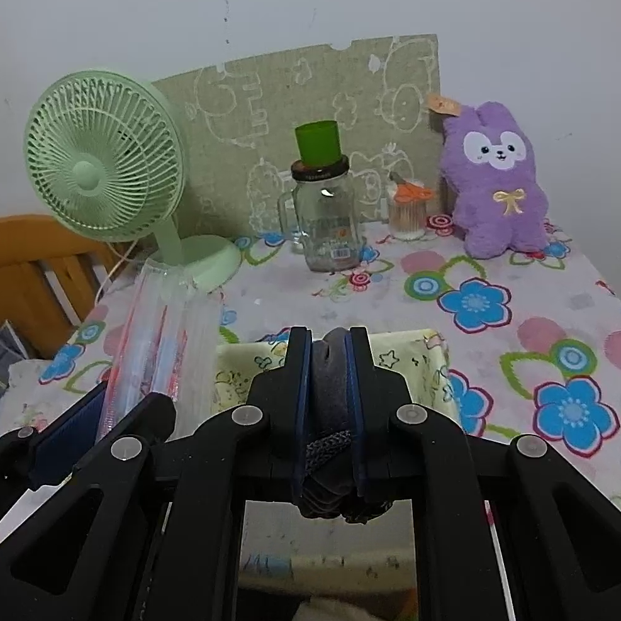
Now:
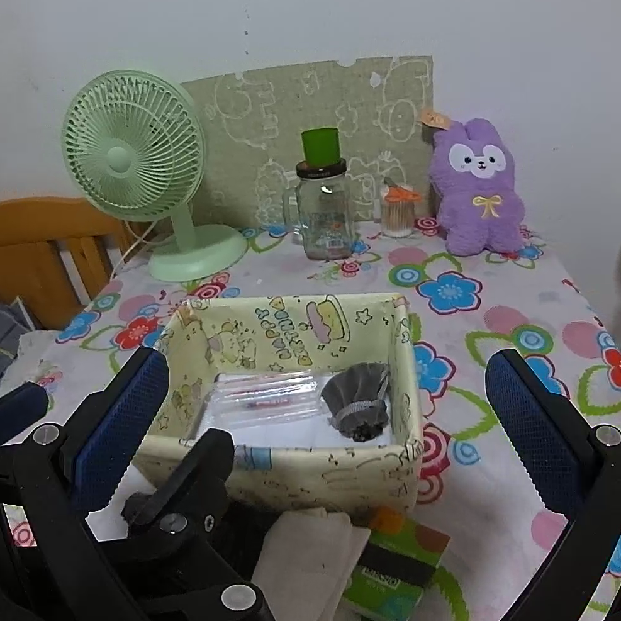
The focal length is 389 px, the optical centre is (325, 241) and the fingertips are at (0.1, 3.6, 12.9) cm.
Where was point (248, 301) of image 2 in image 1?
[246, 347]
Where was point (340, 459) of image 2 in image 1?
[381, 571]
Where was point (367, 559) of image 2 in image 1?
out of view
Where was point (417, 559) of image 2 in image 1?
out of view
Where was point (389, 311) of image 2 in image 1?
[419, 351]
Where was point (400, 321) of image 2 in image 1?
[437, 369]
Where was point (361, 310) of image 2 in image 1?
[385, 352]
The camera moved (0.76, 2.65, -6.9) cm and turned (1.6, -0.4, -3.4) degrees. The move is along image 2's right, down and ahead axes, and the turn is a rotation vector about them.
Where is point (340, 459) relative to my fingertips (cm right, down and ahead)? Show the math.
In image 1: (381, 571)
Lens distortion: too large to triangulate
Depth by eye ~ 18.5 cm
Right of the camera ~ 0.8 cm
Down from the camera ~ 11.7 cm
Offset = (right, down, depth) - fingertips = (0.8, 11.7, 18.5) - (0.1, 3.6, 12.9) = (0.7, 8.1, 5.6) cm
If I closed now, would that point be between the fingertips? no
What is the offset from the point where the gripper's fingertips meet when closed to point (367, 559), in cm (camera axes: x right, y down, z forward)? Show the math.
In image 1: out of view, so can't triangulate
Depth by eye ~ 17.1 cm
Right of the camera ~ 2.5 cm
Down from the camera ~ 18.7 cm
Offset = (right, down, depth) - fingertips = (2.5, 18.7, 17.1) - (0.1, 3.6, 12.9) = (2.4, 15.1, 4.2) cm
If I closed now, would that point be between the fingertips? no
